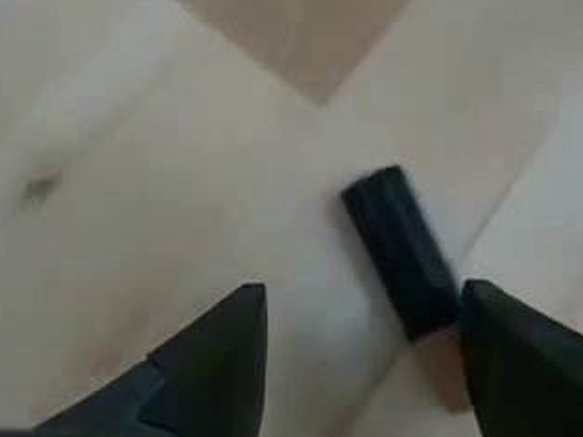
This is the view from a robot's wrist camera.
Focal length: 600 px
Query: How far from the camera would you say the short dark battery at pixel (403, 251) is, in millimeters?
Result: 121 millimeters, roughly.
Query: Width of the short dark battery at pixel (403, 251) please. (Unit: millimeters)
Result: My estimate is 13 millimeters.
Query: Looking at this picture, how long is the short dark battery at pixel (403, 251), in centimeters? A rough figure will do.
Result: 3 centimeters or so.
